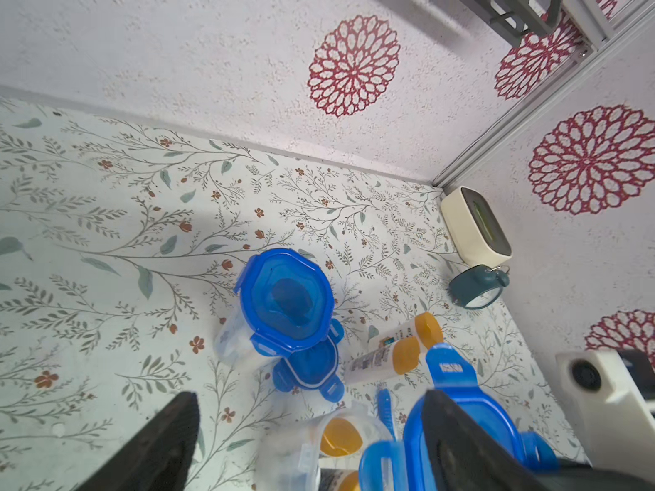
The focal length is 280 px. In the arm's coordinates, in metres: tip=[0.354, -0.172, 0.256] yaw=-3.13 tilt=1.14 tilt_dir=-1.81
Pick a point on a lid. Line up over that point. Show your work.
Lid: pixel (283, 286)
Going straight down, the gripper lands at: (196, 438)
Error right in the picture ≈ 0.027 m
Error up in the picture ≈ 0.102 m
Picture right, in the arm's axes = (cos(yaw), sin(yaw)) = (cos(-3.13), sin(-3.13)) = (-1.000, -0.012)
Picture up, in the arm's axes = (-sin(yaw), cos(yaw)) = (0.012, -1.000)
Move = error right × picture right + error up × picture up = 0.027 × (-1.000, -0.012) + 0.102 × (0.012, -1.000) = (-0.026, -0.102) m
New position = tip + move = (0.354, -0.172) + (-0.026, -0.102) = (0.328, -0.274) m
Distance to move = √((-0.026)² + (-0.102)²) = 0.105 m
Already lined up (within 0.02 m)? 0.105 ≥ 0.02, so no
